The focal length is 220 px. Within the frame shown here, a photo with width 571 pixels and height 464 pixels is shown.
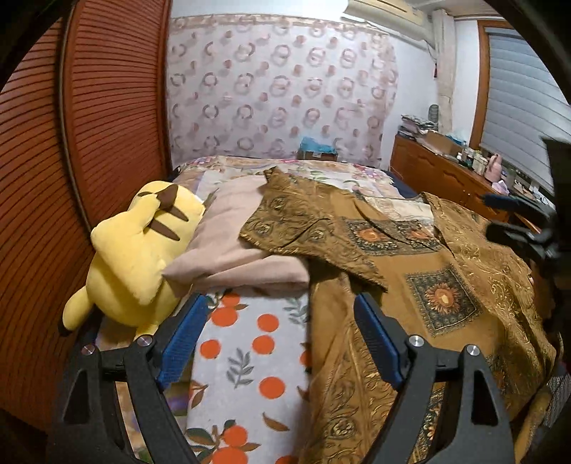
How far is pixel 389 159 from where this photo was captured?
6.812 ft

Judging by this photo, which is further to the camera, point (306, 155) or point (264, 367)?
point (306, 155)

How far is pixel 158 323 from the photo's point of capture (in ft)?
1.27

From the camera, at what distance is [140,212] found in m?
0.39

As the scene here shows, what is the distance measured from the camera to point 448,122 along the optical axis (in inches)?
56.81

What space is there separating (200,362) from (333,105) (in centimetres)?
216.6

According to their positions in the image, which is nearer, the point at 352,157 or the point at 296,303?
the point at 296,303

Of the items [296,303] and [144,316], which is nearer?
[296,303]

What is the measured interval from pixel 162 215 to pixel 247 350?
402 millimetres

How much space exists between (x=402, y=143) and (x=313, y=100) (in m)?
1.00

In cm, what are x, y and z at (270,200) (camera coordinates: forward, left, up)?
(29.0, 1.2, 5.3)

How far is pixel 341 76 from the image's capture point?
156.1 centimetres

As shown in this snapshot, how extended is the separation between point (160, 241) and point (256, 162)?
3.357ft

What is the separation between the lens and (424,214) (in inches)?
15.10

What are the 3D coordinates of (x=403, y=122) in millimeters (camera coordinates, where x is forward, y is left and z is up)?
(1777, -1273, 1205)

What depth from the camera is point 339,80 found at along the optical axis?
1590 mm

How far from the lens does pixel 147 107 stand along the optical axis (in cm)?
77.3
